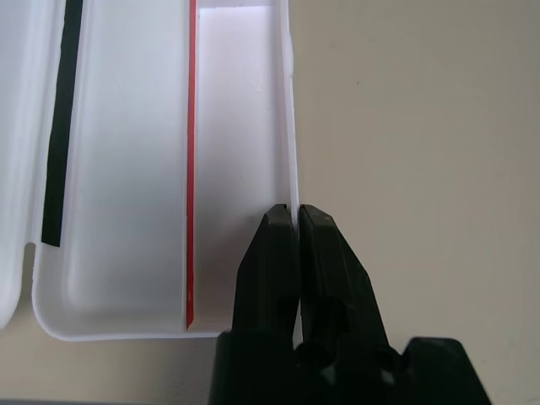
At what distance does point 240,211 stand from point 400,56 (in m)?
0.095

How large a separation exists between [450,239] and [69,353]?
0.140 m

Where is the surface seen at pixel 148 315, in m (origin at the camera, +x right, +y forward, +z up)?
(-0.040, 0.109, -0.036)

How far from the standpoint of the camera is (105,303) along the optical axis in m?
0.111

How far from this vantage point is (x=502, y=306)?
0.121m

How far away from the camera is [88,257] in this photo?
4.51 inches

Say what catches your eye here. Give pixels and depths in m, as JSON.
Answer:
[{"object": "case", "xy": [289, 126], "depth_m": 0.122}]

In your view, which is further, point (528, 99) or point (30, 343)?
point (528, 99)

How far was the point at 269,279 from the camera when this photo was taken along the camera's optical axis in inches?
3.09

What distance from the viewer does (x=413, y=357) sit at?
0.202 feet

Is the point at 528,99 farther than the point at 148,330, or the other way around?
the point at 528,99

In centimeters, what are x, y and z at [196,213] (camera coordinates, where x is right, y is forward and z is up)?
(-2.6, 11.9, -0.3)

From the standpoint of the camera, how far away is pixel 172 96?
0.128 m

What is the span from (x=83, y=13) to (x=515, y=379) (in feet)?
0.692

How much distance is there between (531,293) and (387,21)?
0.403 ft

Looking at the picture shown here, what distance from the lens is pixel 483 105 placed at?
13.8 cm

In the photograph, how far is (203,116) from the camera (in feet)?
0.416
